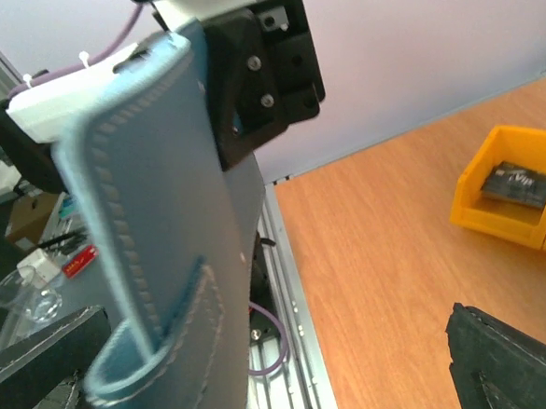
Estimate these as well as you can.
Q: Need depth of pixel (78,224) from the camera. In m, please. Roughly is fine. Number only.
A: 0.95
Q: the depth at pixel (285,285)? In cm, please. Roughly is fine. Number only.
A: 61
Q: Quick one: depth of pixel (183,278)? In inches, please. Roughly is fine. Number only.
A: 4
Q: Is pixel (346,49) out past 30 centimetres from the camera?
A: Yep
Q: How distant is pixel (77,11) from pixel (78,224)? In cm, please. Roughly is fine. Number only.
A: 55
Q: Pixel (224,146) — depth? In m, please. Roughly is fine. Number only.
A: 0.15
